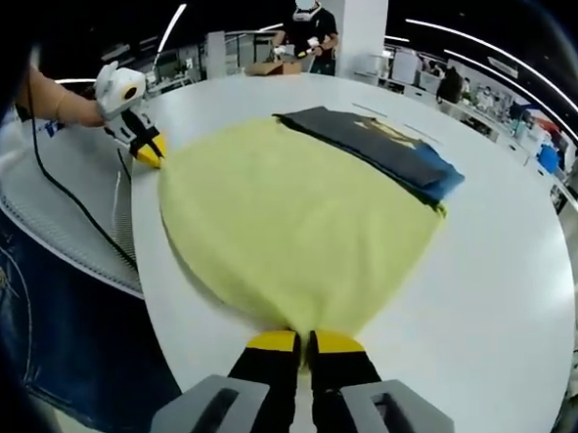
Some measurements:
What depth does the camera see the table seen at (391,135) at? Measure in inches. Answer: Roughly 13.1in.
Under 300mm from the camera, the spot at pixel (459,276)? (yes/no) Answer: Yes.
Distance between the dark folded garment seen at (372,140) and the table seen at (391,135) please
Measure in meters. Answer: My estimate is 0.073m.
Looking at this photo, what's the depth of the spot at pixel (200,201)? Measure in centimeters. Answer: It's roughly 20.0cm from the lens.
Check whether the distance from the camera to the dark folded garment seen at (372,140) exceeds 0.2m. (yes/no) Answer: Yes.
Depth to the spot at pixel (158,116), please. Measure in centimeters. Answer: 53.7cm or so.
